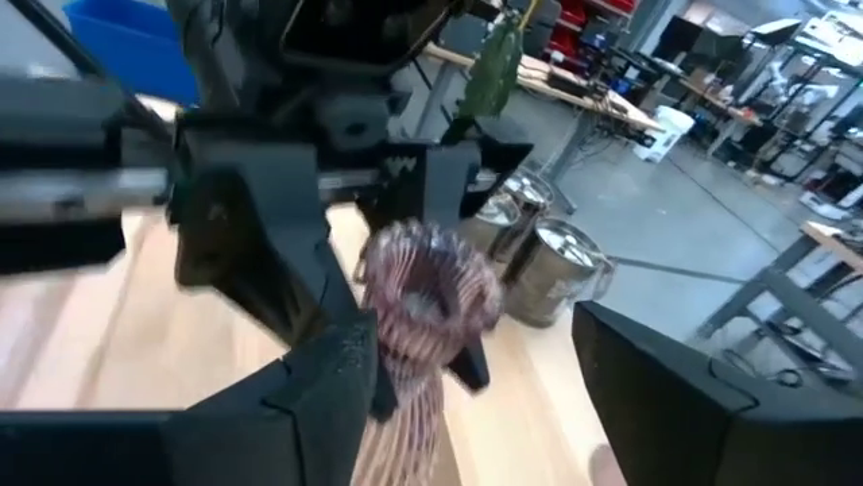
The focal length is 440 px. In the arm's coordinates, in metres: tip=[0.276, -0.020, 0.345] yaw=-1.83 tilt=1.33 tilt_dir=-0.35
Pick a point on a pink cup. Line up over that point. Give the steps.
Pink cup: pixel (425, 304)
Going straight down, the gripper lands at: (468, 333)
Gap right in the image ≈ -0.011 m
Gap up in the image ≈ 0.009 m
Image right, in the arm's axes = (cos(yaw), sin(yaw)) = (cos(-1.83), sin(-1.83)) = (-0.256, -0.967)
Image up, in the arm's axes = (-sin(yaw), cos(yaw)) = (0.967, -0.256)
Move = gap right × image right + gap up × image up = -0.011 × (-0.256, -0.967) + 0.009 × (0.967, -0.256) = (0.012, 0.008) m
Goal = tip + move = (0.276, -0.020) + (0.012, 0.008) = (0.288, -0.012) m
Distance to move = √(0.012² + 0.008²) = 0.014 m
Lined up to begin with (within 0.02 m)? 0.014 < 0.02, so yes
